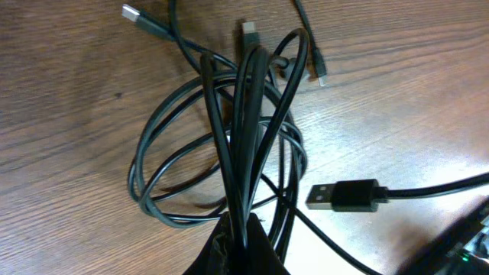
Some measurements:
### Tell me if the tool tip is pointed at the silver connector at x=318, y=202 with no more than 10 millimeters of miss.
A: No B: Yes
A

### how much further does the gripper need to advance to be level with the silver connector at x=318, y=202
14 millimeters

